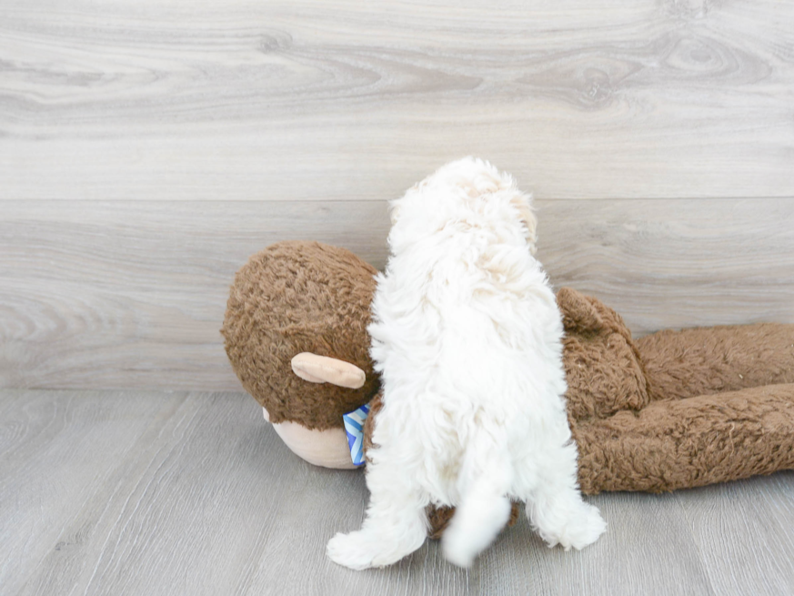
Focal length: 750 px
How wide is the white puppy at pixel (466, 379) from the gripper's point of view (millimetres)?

128 millimetres

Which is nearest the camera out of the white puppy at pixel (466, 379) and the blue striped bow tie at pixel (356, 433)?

The white puppy

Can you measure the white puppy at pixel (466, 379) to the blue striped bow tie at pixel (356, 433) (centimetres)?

14.5 centimetres

